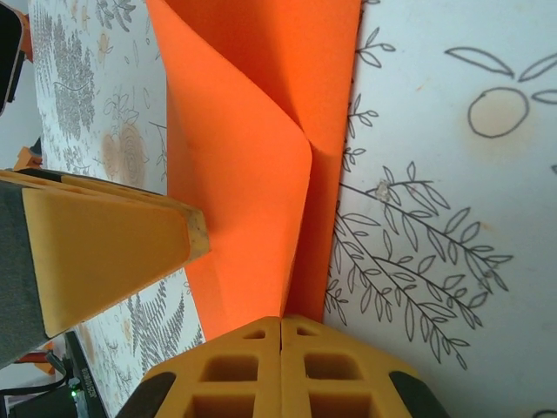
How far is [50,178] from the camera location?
0.125m

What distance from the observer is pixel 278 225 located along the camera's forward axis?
95 millimetres

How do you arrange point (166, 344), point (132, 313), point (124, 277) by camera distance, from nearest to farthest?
1. point (124, 277)
2. point (166, 344)
3. point (132, 313)

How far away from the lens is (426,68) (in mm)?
62

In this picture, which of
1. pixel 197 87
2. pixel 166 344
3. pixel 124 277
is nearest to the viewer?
pixel 124 277

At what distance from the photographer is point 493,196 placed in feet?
0.186

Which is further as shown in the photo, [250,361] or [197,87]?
[197,87]

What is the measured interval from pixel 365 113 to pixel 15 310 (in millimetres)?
90

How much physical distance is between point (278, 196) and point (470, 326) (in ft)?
0.174

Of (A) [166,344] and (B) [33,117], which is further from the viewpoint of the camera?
(B) [33,117]

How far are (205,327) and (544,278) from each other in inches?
4.65

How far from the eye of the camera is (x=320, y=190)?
0.274 ft

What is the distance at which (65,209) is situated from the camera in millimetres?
80

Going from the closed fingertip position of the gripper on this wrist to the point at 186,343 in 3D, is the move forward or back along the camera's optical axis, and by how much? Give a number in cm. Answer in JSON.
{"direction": "forward", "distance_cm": 6.7}

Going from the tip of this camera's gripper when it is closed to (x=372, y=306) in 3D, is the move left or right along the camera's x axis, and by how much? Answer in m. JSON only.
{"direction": "right", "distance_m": 0.020}

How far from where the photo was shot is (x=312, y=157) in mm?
83

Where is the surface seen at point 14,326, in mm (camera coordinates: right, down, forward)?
(-61, 27, 78)

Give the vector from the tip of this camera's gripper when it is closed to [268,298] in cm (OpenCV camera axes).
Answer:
(-0.4, -0.7, 0.9)

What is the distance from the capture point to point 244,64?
9.9cm

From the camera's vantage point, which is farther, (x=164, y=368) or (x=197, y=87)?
(x=197, y=87)

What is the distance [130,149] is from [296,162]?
13.7 centimetres

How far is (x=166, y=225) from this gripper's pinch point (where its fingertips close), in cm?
4.4

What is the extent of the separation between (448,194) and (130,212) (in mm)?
76

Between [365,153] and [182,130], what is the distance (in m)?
0.082

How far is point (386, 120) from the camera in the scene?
7.0 centimetres

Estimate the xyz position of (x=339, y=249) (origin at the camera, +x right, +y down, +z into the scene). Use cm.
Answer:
(1.5, 1.0, 8.3)

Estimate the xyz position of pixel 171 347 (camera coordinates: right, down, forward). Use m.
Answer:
(-0.056, 0.072, 0.177)
